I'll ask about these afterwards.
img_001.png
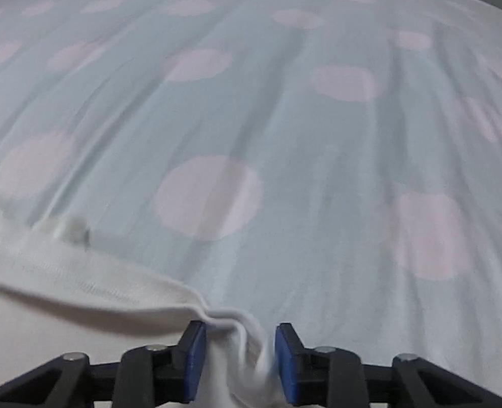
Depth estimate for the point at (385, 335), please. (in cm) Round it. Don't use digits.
Eighteen centimetres
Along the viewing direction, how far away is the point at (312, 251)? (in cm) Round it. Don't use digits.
Twenty-one centimetres
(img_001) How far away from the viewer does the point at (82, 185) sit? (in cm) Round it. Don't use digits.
Twenty-five centimetres
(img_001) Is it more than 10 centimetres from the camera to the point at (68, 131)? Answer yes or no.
Yes
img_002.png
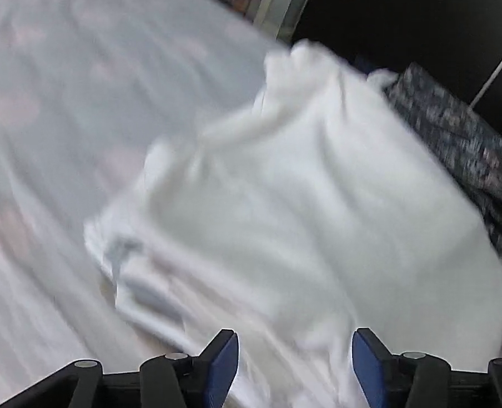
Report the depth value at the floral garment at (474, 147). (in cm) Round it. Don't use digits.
Thirty-eight centimetres
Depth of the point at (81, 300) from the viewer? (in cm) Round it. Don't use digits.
Thirty centimetres
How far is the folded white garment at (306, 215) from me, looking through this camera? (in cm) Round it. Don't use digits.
Twenty-five centimetres
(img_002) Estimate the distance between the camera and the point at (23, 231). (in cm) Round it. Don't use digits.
Thirty-two centimetres
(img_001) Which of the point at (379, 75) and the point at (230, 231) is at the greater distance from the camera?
The point at (379, 75)
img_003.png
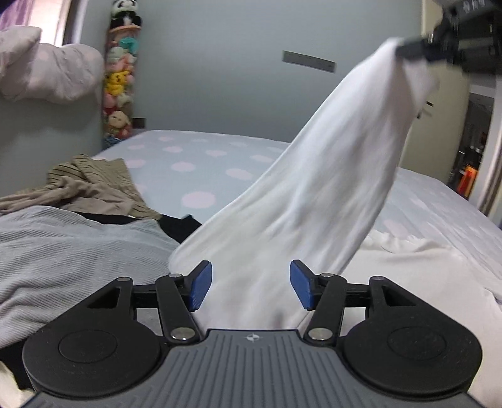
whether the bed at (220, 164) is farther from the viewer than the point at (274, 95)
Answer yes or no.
No
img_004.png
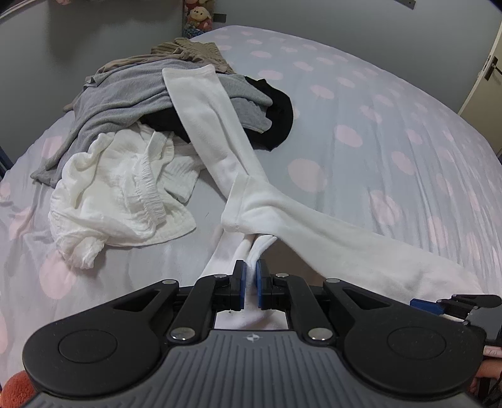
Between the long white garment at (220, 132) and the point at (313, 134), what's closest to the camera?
The long white garment at (220, 132)
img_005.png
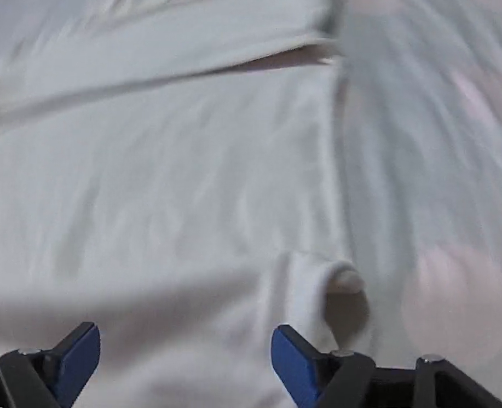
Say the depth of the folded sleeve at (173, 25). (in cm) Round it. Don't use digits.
Forty-four centimetres
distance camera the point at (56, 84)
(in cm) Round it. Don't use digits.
Forty-four centimetres
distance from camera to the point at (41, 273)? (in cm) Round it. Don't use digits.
Twenty-eight centimetres
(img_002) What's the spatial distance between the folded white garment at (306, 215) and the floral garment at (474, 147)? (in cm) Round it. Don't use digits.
Twenty-five centimetres
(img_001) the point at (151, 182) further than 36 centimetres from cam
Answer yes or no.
No
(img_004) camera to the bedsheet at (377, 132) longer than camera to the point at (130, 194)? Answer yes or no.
Yes
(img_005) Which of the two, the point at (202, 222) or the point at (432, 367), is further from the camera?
The point at (202, 222)
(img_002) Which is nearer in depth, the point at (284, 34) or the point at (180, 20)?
The point at (180, 20)
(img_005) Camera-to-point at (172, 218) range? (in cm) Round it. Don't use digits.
Twenty-eight centimetres
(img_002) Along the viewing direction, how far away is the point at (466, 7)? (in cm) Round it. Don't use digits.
One hundred twenty-one centimetres
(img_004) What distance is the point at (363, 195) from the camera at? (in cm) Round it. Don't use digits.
Thirty-seven centimetres
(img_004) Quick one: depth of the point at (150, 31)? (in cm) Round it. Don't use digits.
One hundred twenty-six centimetres
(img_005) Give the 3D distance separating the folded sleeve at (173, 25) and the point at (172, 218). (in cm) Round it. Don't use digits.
Twenty-eight centimetres
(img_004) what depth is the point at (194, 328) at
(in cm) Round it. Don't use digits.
Six centimetres
